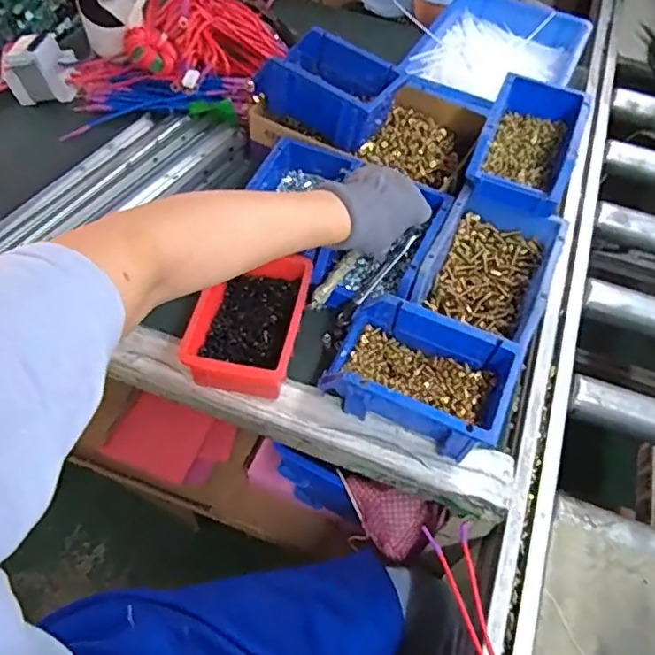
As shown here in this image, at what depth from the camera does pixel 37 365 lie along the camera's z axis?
25.2cm

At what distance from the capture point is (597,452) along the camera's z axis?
1158 millimetres

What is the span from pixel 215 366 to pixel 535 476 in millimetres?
328

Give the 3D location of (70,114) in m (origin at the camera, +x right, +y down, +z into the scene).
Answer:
(-0.345, -0.286, 0.767)

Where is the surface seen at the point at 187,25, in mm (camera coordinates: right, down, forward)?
(-193, -416, 786)

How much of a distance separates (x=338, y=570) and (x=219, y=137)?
1.785 feet

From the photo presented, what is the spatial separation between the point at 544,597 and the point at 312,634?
23.6cm

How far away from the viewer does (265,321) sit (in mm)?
587

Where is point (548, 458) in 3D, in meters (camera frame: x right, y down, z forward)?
(0.221, 0.131, 0.570)

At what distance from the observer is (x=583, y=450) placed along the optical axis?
1.17 m

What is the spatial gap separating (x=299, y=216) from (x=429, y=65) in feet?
1.61

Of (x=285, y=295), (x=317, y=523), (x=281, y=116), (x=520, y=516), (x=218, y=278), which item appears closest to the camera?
(x=218, y=278)

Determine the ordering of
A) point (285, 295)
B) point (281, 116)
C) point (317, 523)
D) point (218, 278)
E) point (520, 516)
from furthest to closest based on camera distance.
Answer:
point (317, 523)
point (281, 116)
point (285, 295)
point (520, 516)
point (218, 278)

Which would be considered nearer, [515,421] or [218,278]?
[218,278]

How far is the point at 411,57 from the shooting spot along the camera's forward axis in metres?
0.76

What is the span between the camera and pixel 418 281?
0.56 metres

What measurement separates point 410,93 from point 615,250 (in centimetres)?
59.9

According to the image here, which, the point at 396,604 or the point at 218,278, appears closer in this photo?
the point at 218,278

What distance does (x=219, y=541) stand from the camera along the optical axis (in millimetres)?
1237

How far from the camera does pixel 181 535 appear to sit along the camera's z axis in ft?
4.03

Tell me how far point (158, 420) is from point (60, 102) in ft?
1.63

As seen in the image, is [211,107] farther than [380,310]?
Yes

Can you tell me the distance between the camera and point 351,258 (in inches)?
23.62
